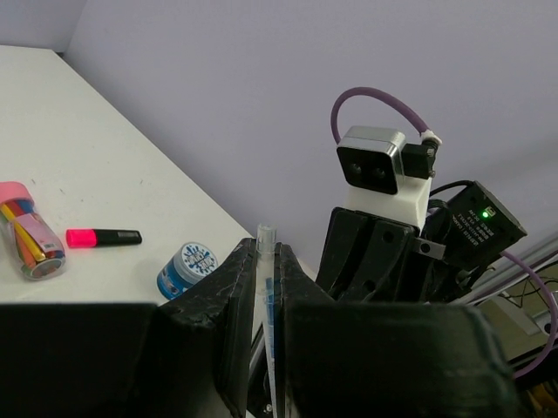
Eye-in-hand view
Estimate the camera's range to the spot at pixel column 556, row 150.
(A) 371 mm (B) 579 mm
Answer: (B)
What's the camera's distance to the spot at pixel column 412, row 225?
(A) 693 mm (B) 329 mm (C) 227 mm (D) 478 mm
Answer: (C)
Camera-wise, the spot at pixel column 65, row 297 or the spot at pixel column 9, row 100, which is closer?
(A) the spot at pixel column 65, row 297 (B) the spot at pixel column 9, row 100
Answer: (A)
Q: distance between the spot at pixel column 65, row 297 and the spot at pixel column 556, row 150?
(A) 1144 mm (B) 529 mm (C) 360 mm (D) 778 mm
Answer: (D)
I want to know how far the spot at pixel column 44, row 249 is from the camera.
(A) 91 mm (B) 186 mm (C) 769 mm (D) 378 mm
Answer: (D)
